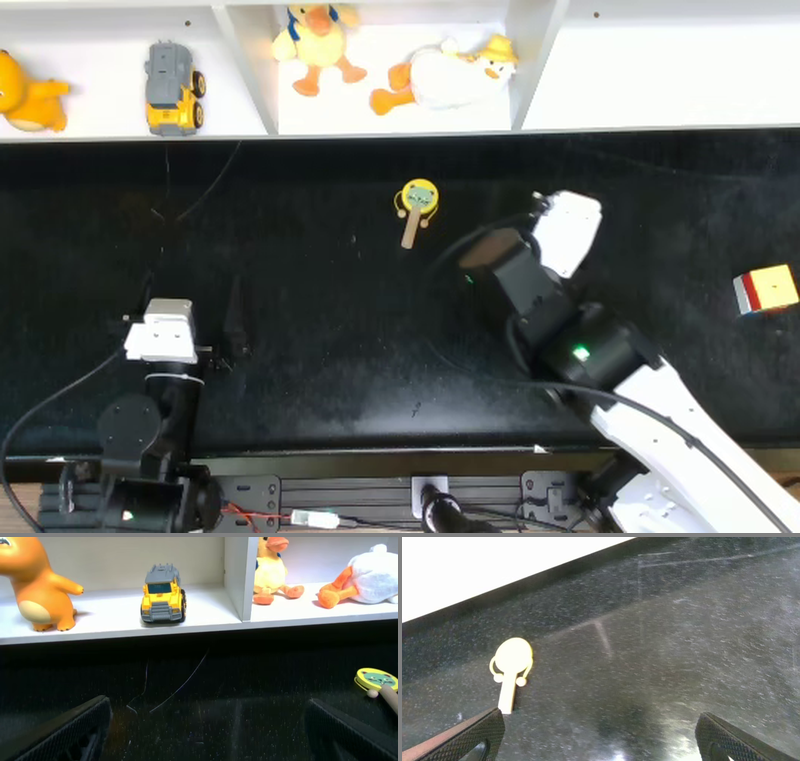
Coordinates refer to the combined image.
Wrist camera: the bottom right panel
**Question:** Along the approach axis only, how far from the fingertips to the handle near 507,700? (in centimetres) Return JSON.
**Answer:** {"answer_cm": 12.2}

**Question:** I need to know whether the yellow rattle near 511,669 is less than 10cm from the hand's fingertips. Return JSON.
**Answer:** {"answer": false}

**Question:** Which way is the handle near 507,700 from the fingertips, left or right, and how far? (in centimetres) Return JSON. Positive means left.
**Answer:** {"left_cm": 12.0}

